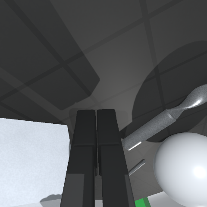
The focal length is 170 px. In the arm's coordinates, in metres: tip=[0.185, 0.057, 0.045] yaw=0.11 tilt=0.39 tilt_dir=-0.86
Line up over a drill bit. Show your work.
Drill bit: pixel (173, 113)
Where the gripper would land: (92, 111)
Offset right in the picture ≈ 0.057 m
Offset up in the picture ≈ -0.016 m
Picture right, in the arm's axes = (cos(yaw), sin(yaw)) = (cos(0.11), sin(0.11)) = (0.994, 0.110)
Picture up, in the arm's axes = (-sin(yaw), cos(yaw)) = (-0.110, 0.994)
Move = offset right · picture right + offset up · picture up = 0.057 · (0.994, 0.110) + (-0.016) · (-0.110, 0.994) = (0.058, -0.010) m
Target = tip + move = (0.185, 0.057) + (0.058, -0.010) = (0.243, 0.047) m
Length of the move = √(0.058² + (-0.010)²) = 0.059 m
Lined up before the move (within 0.02 m)? 0.059 ≥ 0.02, so no
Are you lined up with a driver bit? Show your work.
Driver bit: pixel (137, 167)
Where the gripper would land: (92, 111)
Offset right in the picture ≈ 0.055 m
Offset up in the picture ≈ -0.163 m
Picture right, in the arm's axes = (cos(yaw), sin(yaw)) = (cos(0.11), sin(0.11)) = (0.994, 0.110)
Picture up, in the arm's axes = (-sin(yaw), cos(yaw)) = (-0.110, 0.994)
Move = offset right · picture right + offset up · picture up = 0.055 · (0.994, 0.110) + (-0.163) · (-0.110, 0.994) = (0.073, -0.156) m
Target = tip + move = (0.185, 0.057) + (0.073, -0.156) = (0.258, -0.099) m
Length of the move = √(0.073² + (-0.156)²) = 0.172 m
Lined up (within 0.02 m)? 0.172 ≥ 0.02, so no
